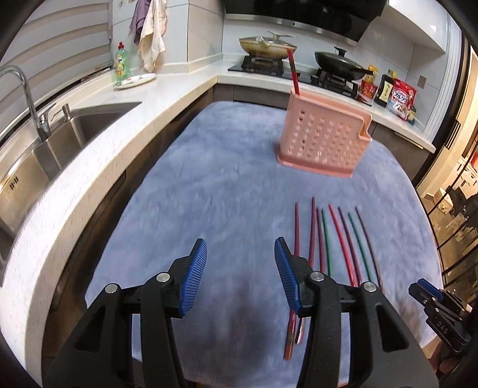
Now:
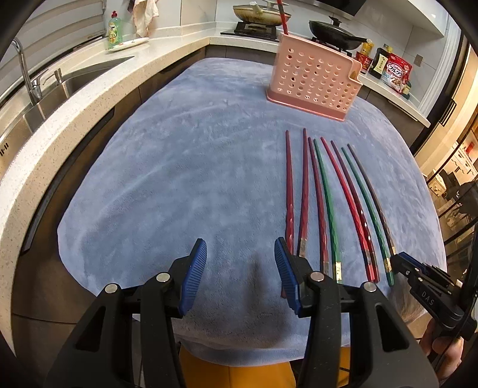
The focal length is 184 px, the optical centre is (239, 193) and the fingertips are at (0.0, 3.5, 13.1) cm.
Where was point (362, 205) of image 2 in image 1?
[361, 274]
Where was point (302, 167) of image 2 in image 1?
[309, 244]
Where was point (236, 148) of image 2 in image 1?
[248, 229]
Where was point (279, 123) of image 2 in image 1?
[289, 193]
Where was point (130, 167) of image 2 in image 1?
[150, 248]
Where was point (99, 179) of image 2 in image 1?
[120, 257]
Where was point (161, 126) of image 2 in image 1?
[175, 200]
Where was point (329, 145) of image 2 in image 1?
[336, 212]
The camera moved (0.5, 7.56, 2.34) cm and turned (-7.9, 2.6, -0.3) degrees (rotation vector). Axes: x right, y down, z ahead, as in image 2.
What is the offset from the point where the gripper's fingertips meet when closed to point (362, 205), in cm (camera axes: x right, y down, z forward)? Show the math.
Match in image 1: (361, 274)
Lens distortion: too large to triangulate
Depth ~ 22.1 cm
Right of the camera ~ 17.5 cm
Down from the camera ~ 1.7 cm
Offset = (right, down, depth) - fingertips = (17.5, 1.7, 22.1) - (0.0, 3.5, 13.1) = (17.5, -1.8, 9.0) cm
Is that point where the fingertips would close? no
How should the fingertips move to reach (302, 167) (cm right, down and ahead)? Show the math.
Match in image 1: (309, 244)
Lens distortion: too large to triangulate
Depth ~ 23.8 cm
Right of the camera ~ 8.6 cm
Down from the camera ~ -3.5 cm
Offset = (right, down, depth) - fingertips = (8.6, -3.5, 23.8) - (0.0, 3.5, 13.1) = (8.6, -7.0, 10.7) cm
Is that point where the fingertips would close? no
